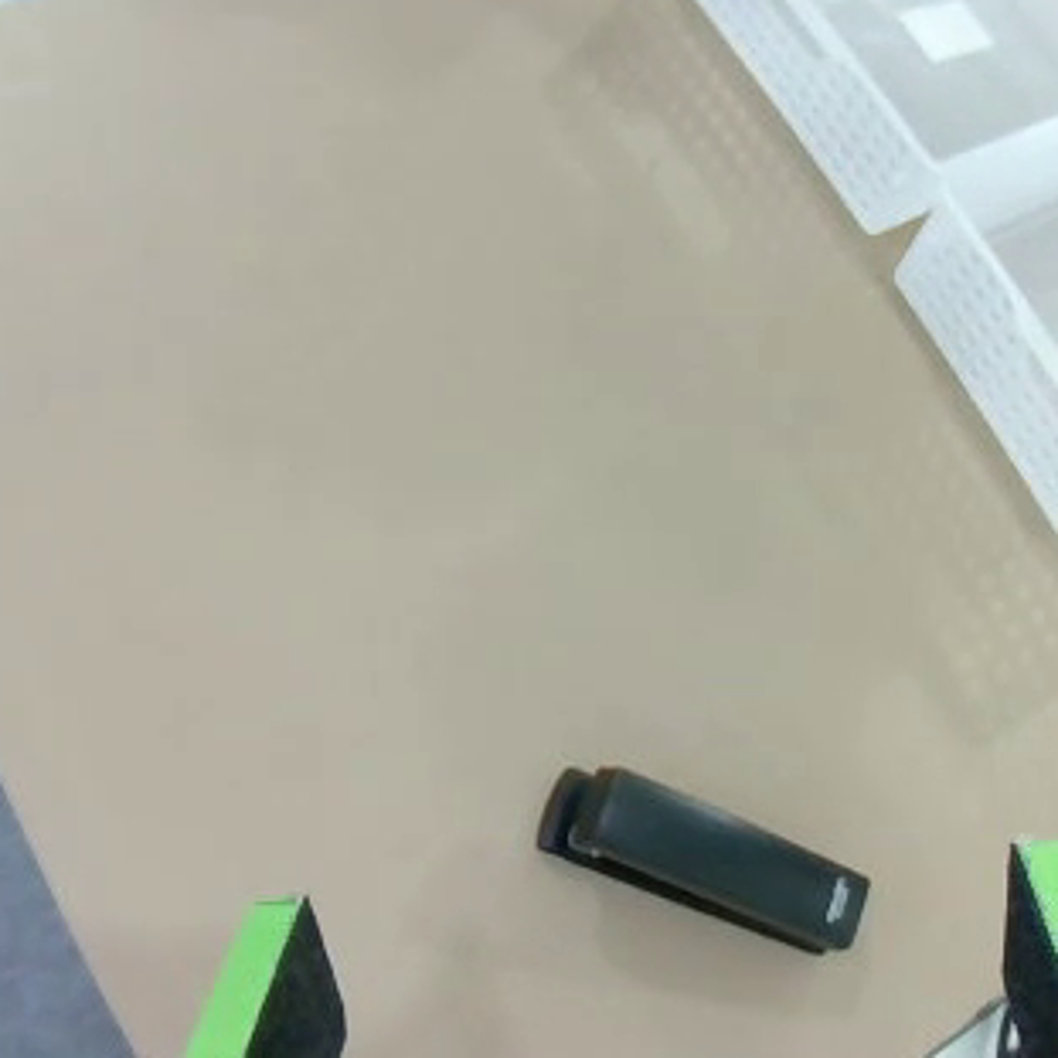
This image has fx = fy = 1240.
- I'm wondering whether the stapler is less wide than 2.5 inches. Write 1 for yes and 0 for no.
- 1
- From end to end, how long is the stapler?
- 5 inches or so.
